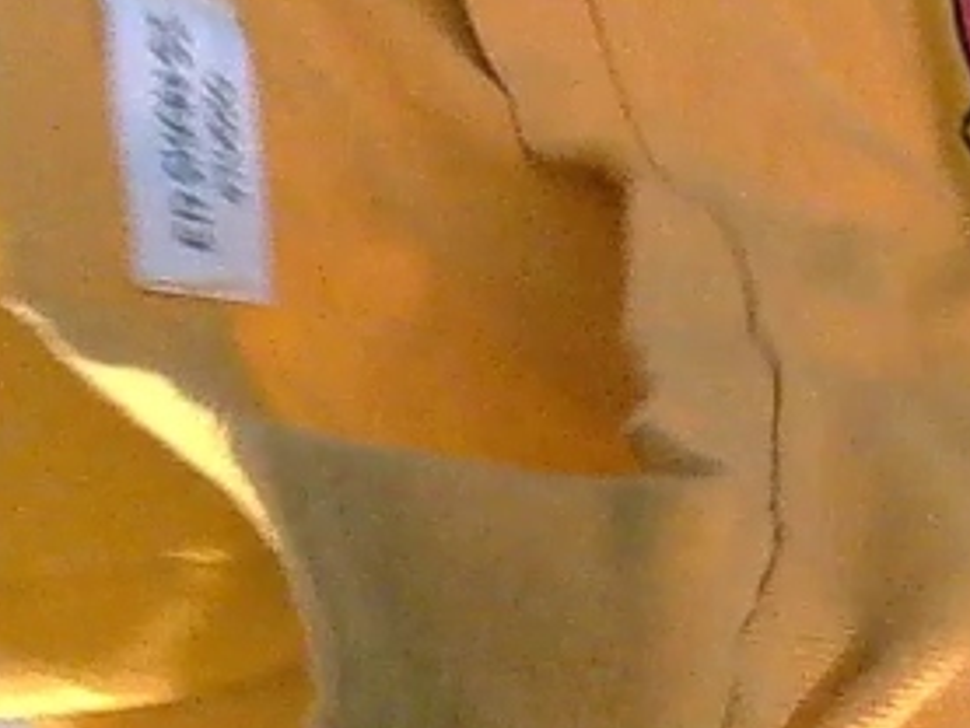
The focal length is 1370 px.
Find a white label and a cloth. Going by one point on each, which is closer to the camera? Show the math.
White label: pixel (183, 99), depth ≈ 18.2 cm
Cloth: pixel (947, 337), depth ≈ 21.5 cm
Depths: 18.2 < 21.5
Answer: white label
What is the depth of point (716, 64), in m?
0.215
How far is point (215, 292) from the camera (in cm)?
17.8
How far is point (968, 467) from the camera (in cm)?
20.1
